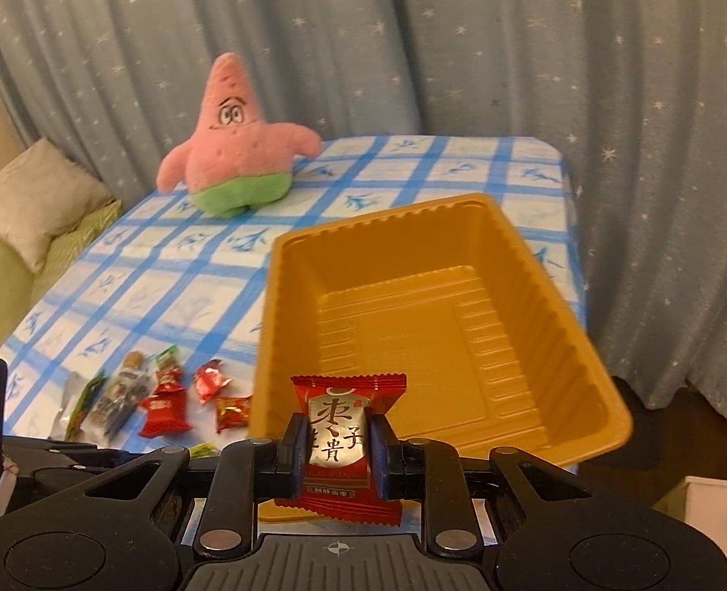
nearer item, pixel 441,192 vs pixel 344,273:
Pixel 344,273
range to pixel 450,218:
37.8 centimeters
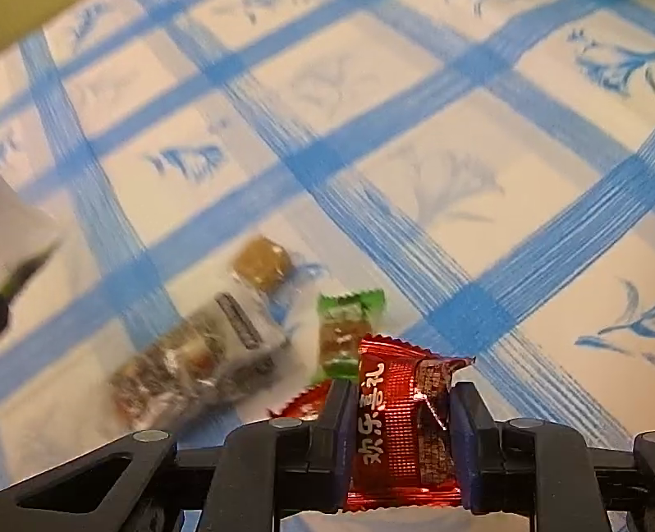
nearer item, pixel 224,87 vs pixel 214,488:
Pixel 214,488
range to pixel 437,453:
13.1 centimeters
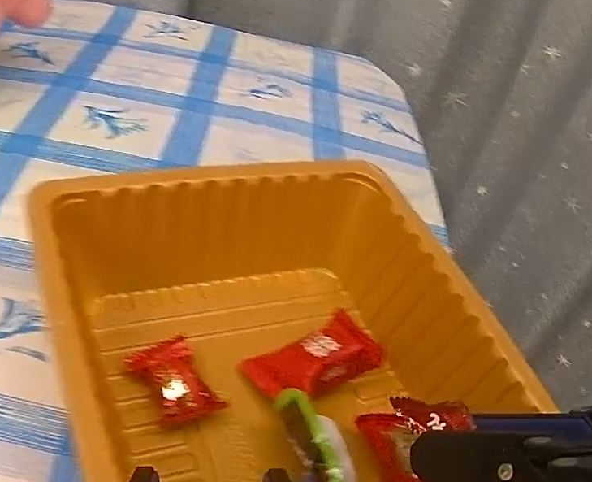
nearer item, pixel 131,185 vs pixel 250,115:
Pixel 131,185
range to pixel 335,129:
55.3 centimeters
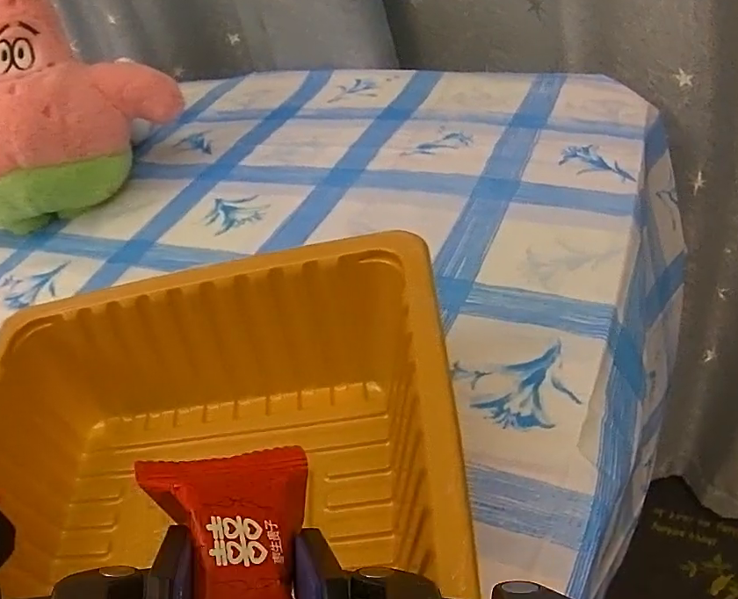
nearer item, pixel 224,317 vs pixel 546,57:
Pixel 224,317
range to pixel 505,77:
58.9 centimeters
